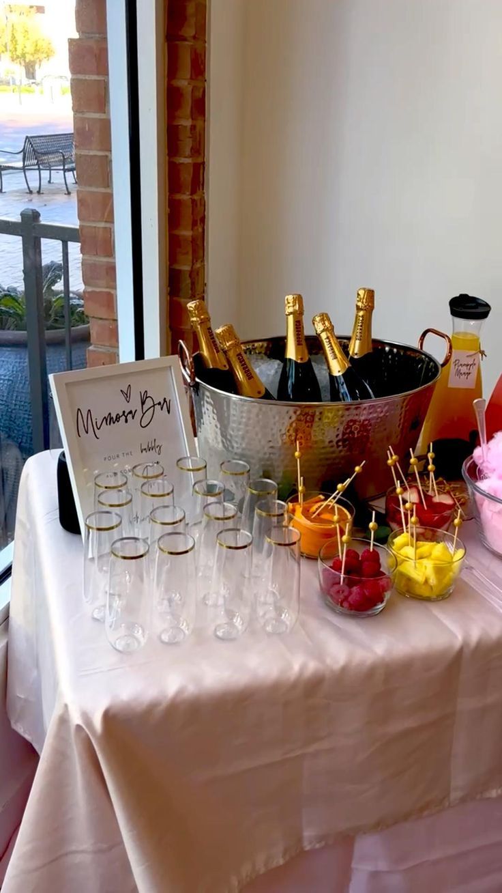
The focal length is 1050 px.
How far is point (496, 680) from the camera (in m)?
1.400
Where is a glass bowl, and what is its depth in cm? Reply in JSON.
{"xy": [356, 577], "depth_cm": 138.5}
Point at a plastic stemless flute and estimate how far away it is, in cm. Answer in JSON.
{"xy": [128, 594], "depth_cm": 136.4}
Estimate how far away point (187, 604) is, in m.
1.367
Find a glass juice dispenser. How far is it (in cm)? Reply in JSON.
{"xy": [458, 389], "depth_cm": 175.3}
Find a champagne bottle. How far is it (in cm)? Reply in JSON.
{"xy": [297, 358], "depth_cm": 168.6}
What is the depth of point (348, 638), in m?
1.356
